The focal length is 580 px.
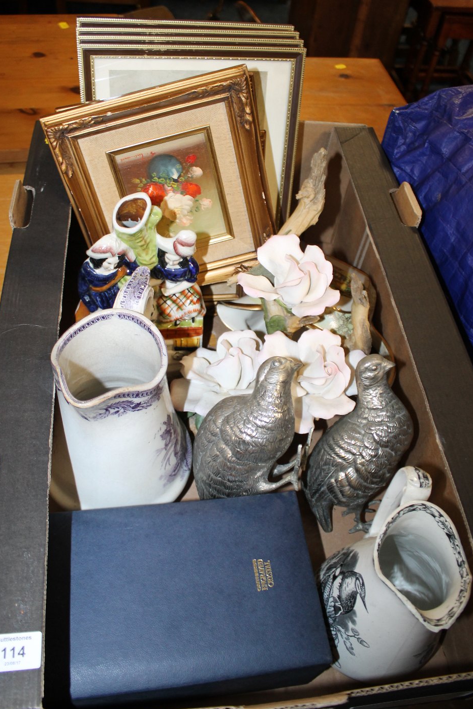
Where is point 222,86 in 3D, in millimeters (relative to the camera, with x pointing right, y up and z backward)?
(-19, 377, -808)

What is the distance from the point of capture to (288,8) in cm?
275

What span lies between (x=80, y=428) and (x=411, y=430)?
37cm

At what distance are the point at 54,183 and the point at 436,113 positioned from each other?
63 centimetres

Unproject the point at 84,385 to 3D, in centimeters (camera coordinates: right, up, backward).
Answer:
(-18, -4, -69)

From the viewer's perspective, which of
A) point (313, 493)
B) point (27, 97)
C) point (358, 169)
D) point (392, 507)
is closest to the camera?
point (392, 507)

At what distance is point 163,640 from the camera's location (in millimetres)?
576

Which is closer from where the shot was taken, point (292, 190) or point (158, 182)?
point (158, 182)

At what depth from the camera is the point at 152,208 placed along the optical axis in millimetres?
710

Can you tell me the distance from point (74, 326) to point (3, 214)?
1.95 ft

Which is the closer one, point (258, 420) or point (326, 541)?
point (258, 420)

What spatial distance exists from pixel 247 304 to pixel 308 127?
0.35m

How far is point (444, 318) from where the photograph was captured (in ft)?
2.49

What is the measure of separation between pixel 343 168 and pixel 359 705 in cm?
79

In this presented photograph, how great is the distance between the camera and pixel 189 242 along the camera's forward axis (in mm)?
735

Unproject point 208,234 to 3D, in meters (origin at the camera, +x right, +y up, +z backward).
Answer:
(-0.05, 0.19, -0.92)

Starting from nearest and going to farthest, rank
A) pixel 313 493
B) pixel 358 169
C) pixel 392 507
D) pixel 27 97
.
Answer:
pixel 392 507, pixel 313 493, pixel 358 169, pixel 27 97

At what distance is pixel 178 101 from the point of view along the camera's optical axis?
0.80 meters

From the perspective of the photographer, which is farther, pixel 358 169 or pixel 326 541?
pixel 358 169

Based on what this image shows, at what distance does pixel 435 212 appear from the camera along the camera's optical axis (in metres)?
0.91

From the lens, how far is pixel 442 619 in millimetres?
511

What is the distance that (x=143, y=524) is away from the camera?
646mm

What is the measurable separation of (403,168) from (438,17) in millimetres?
1371
